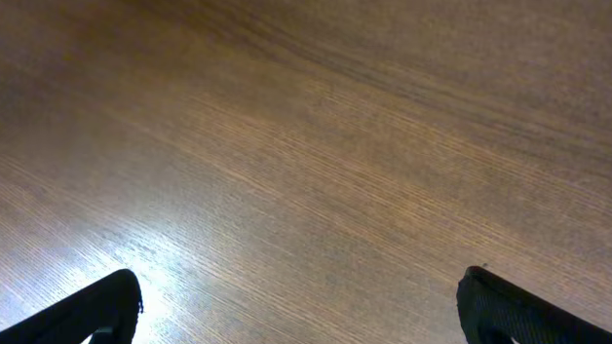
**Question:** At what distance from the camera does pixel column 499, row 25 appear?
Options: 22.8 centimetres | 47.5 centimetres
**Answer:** 22.8 centimetres

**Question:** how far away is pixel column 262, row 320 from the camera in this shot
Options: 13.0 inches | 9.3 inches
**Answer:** 9.3 inches

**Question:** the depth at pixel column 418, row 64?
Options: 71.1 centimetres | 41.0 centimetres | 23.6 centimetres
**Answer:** 23.6 centimetres

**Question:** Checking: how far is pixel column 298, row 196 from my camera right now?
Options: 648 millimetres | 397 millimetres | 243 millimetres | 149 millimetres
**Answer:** 243 millimetres

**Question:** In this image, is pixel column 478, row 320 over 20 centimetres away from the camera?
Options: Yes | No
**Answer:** No

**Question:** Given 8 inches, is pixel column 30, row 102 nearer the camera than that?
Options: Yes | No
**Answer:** No

